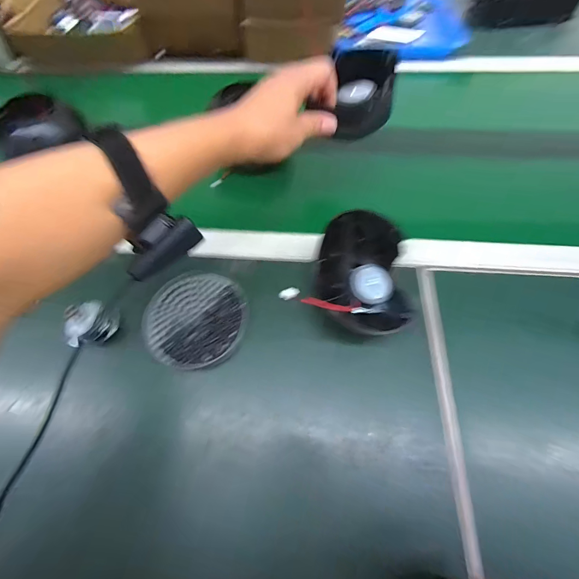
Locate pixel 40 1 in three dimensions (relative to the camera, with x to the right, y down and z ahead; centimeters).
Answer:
(-53.3, -61.5, 57.7)

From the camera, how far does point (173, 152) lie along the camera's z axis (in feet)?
0.690

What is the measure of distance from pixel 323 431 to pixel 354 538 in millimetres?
149

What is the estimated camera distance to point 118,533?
426mm

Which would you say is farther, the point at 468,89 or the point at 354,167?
the point at 354,167

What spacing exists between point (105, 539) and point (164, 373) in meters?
0.220

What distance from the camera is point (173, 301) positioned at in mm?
357

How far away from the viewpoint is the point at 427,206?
1.035 metres

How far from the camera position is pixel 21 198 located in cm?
16.6

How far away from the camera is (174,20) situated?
0.549m

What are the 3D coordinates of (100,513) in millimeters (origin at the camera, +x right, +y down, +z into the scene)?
(-260, 303, 414)

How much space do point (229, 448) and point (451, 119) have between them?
40.56 inches

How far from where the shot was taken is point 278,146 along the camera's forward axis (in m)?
0.270

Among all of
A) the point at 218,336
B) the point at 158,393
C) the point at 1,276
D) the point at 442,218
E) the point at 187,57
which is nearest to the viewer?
the point at 1,276

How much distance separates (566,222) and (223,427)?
899 millimetres

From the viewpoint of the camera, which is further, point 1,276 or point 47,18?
point 47,18

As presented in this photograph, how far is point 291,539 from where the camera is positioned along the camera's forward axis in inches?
19.95

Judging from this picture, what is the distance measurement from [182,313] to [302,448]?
342 mm

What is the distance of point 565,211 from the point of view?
0.763 meters

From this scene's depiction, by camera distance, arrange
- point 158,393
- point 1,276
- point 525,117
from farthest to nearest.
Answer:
point 525,117 > point 158,393 > point 1,276

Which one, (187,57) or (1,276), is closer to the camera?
(1,276)

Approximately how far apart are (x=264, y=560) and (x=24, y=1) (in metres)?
1.110

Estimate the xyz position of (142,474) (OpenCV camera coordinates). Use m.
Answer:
(-0.224, 0.276, 0.459)
